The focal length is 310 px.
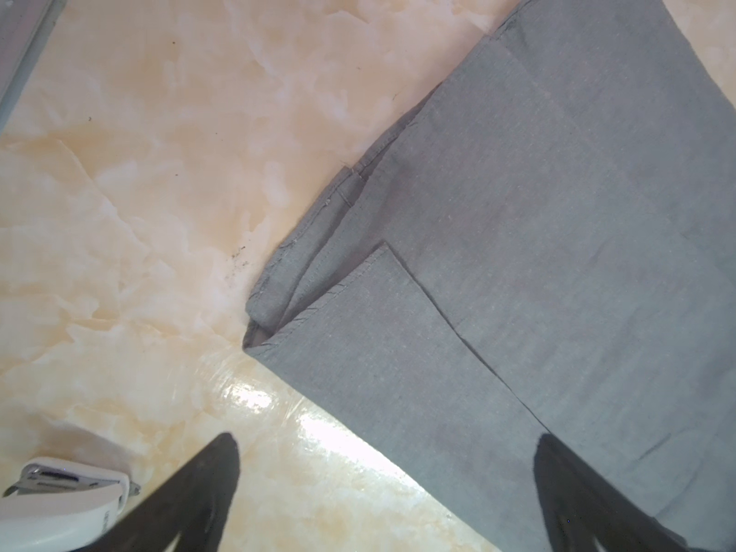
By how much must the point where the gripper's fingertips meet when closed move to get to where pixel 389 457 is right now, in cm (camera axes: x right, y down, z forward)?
(1.1, 6.3, 11.3)

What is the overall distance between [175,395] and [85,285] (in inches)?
3.15

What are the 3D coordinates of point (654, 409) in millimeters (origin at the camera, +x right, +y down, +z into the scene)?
(211, 92, 216)

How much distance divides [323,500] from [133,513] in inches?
6.63

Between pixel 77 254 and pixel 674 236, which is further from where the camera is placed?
pixel 674 236

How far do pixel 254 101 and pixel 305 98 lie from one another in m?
0.03

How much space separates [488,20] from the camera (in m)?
0.19

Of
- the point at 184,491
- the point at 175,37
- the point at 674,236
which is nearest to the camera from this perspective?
the point at 184,491

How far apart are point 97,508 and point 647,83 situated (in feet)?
1.36

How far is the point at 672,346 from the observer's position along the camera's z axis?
214mm

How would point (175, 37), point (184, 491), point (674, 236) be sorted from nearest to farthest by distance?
1. point (184, 491)
2. point (175, 37)
3. point (674, 236)

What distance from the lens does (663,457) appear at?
21.9 cm

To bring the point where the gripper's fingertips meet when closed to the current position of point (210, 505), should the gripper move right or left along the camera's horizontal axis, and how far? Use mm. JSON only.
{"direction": "left", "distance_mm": 45}

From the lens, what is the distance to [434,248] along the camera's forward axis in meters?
0.20

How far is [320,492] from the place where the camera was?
207 millimetres

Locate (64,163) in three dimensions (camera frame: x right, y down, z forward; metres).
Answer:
(-0.173, -0.060, 0.185)

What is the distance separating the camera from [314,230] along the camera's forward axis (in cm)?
19.5

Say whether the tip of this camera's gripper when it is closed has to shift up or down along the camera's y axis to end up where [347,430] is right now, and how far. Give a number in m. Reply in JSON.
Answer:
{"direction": "down", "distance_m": 0.044}

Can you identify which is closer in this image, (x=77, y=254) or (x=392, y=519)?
(x=77, y=254)

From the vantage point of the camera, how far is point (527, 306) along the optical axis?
0.673ft

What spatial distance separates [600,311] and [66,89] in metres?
0.35

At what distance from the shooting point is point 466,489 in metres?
0.21

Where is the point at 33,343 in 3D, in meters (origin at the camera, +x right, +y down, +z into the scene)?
(-0.195, 0.037, 0.190)

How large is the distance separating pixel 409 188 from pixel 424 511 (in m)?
0.21

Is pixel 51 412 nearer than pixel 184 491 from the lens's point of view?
No

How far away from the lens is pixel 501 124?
197 millimetres

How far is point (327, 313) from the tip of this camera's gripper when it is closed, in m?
0.11
